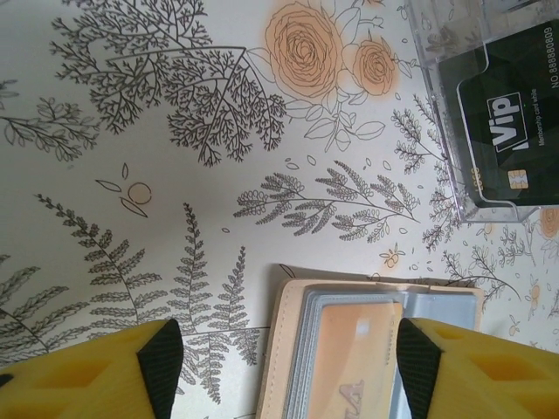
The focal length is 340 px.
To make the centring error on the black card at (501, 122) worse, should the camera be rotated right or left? left
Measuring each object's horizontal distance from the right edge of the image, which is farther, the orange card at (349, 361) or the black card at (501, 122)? the orange card
